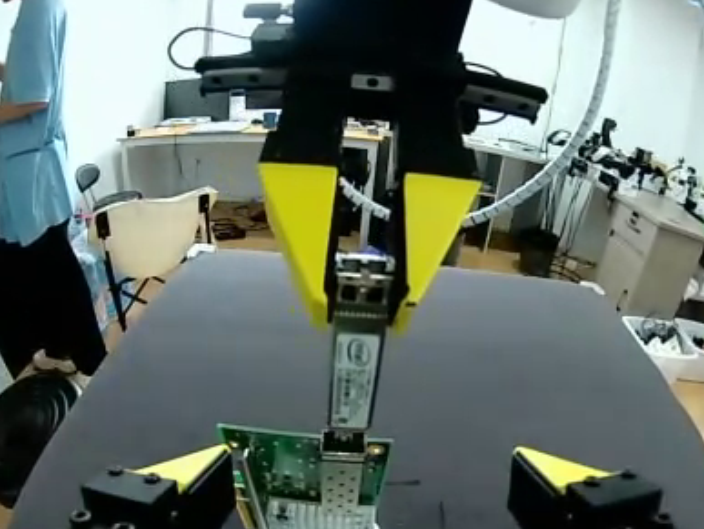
the spot at (355,411) depth from viewpoint: 0.126 m
the spot at (193,104) z-depth: 2.675 m
the spot at (450,120) range from camera: 0.147 m
